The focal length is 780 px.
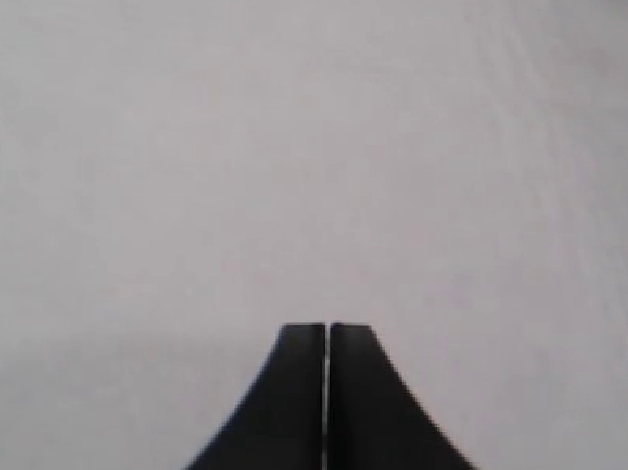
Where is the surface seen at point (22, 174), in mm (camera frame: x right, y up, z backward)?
(-99, 21, -266)

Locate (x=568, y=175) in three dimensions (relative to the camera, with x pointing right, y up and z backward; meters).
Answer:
(0.108, 0.025, -0.329)

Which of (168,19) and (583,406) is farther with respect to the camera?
(168,19)

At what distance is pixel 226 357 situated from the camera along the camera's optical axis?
23.9cm

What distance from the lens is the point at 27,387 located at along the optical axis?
0.220 metres

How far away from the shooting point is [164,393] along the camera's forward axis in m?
0.228

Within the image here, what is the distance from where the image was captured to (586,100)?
0.366 metres

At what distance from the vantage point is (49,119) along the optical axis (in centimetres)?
28.3

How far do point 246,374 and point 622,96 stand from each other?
0.798ft

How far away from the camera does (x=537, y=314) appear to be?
0.277 meters

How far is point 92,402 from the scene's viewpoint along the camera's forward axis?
22.1 centimetres

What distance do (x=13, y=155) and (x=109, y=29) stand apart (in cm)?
8.1

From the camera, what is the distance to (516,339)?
0.879 ft

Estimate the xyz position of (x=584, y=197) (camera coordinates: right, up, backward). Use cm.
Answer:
(11.2, 1.5, -32.2)

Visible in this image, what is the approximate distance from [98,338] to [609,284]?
7.26 inches

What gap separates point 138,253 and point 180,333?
33 mm

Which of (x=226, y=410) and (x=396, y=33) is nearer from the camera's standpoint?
(x=226, y=410)

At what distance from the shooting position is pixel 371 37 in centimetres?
36.1

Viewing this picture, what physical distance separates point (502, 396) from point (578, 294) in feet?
0.193

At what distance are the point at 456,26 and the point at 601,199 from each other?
0.385 ft

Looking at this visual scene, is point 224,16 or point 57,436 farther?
point 224,16
